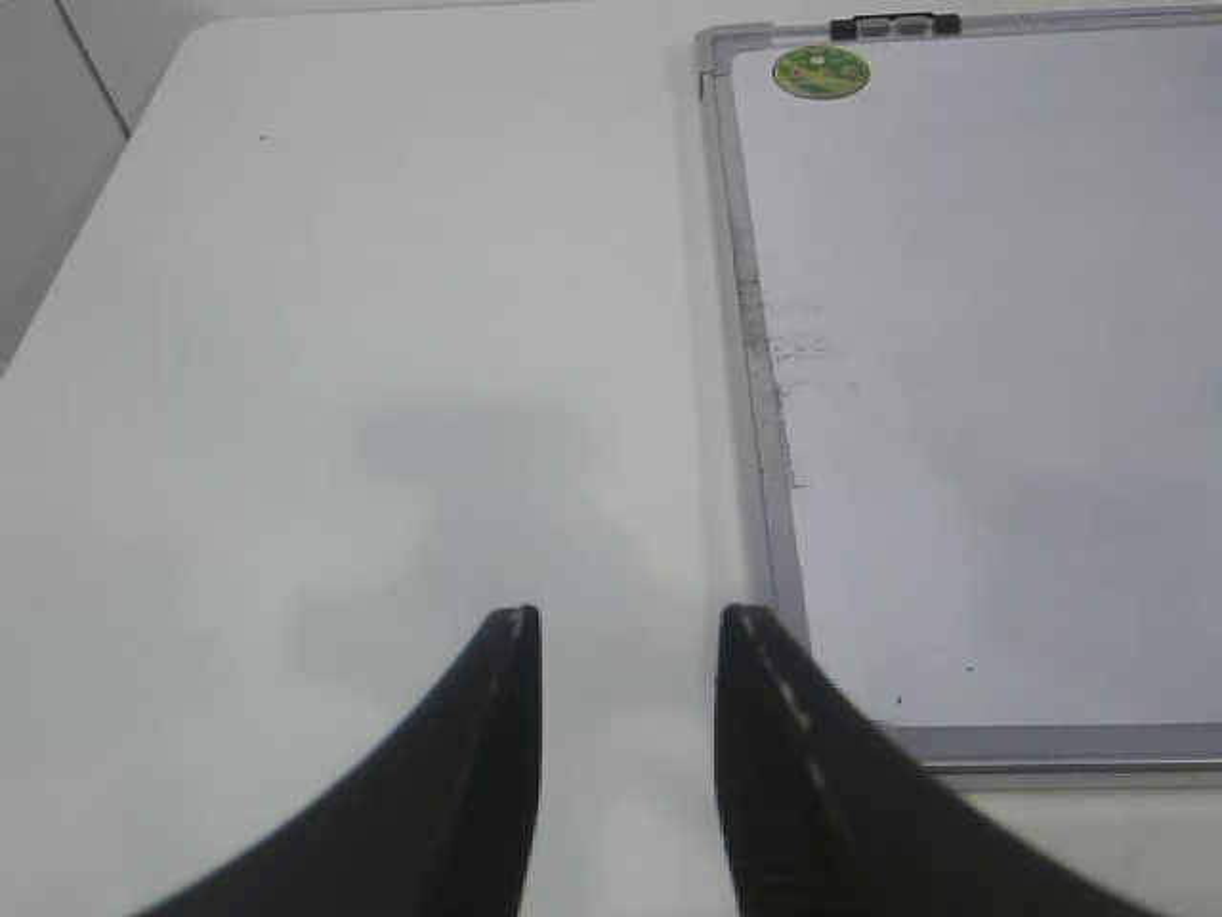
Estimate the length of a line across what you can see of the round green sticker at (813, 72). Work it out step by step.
Physical size ≈ 5.5 cm
Opposite edges: (774, 72), (869, 72)
Apparent size = 869 − 774 = 95 px
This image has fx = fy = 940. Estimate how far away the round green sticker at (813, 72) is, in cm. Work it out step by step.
Depth = focal length × physical size ÷ apparent size = 940 × 5.5 ÷ 95 = 54.4 cm
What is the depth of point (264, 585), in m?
0.367
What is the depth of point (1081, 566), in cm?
34.8
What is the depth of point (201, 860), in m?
0.305
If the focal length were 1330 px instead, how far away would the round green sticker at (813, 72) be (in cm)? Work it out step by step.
Depth = focal length × physical size ÷ apparent size = 1330 × 5.5 ÷ 95 = 77.0 cm
